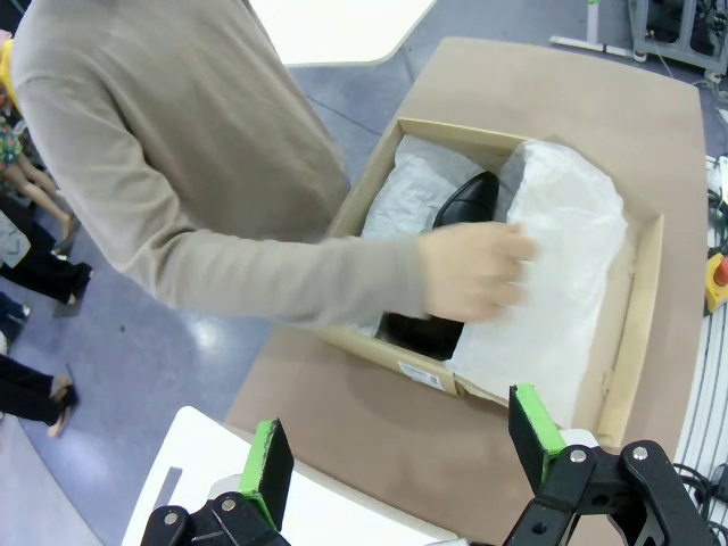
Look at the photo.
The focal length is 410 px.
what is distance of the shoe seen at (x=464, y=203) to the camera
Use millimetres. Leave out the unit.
517
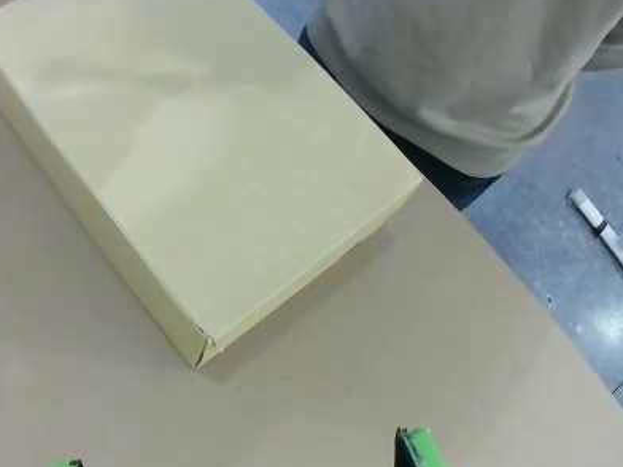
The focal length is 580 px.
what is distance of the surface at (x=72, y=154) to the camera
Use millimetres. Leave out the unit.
386
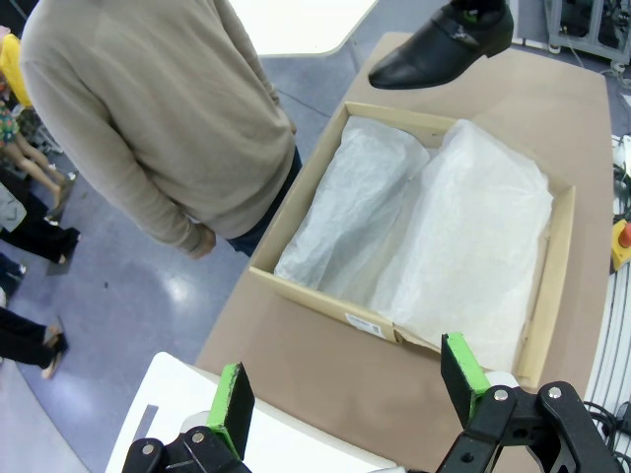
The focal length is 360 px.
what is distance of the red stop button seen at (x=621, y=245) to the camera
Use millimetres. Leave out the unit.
511
